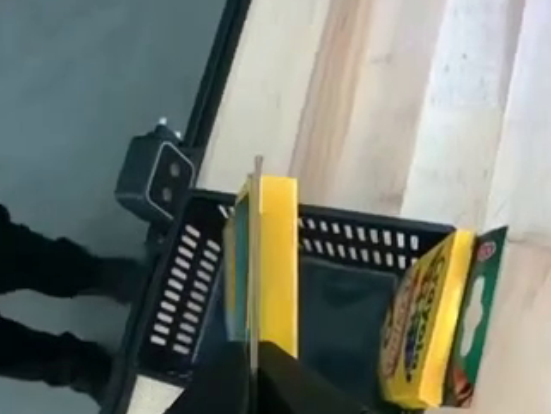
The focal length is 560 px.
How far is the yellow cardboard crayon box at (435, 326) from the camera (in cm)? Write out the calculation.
True span ≈ 7.3 cm
Edges: (418, 408), (455, 231)
Span in the image = √((455 − 418)² + (408 − 231)²) = 181 px
Distance = focal length × true span / span in the image = 560 × 7.3 / 181 = 22.6 cm
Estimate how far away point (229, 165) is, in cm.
39.2
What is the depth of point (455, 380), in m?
0.211
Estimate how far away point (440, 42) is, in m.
0.356
